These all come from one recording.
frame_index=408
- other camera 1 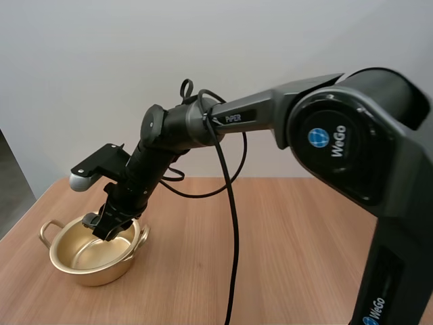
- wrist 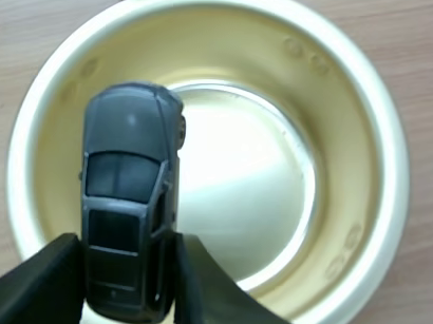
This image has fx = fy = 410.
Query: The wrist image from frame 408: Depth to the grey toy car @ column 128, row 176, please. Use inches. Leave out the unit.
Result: 4.0
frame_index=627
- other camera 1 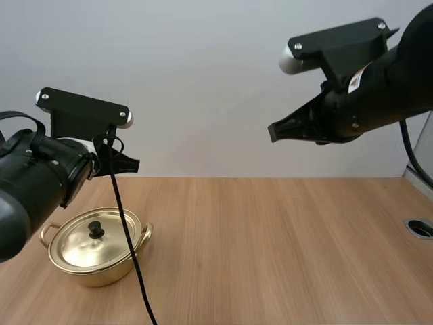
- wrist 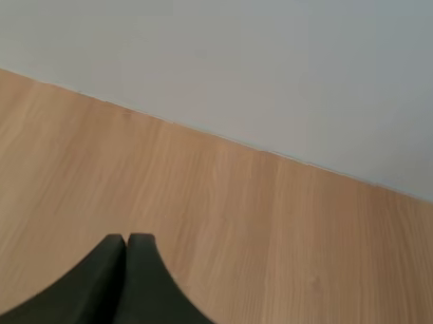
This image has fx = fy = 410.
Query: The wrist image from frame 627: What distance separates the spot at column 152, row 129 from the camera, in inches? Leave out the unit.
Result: 21.2
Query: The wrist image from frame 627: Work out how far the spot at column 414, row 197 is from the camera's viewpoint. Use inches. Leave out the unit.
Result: 23.2
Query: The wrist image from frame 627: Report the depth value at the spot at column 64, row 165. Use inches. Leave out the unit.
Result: 18.6
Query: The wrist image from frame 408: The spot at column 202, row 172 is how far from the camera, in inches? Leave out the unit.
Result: 9.2
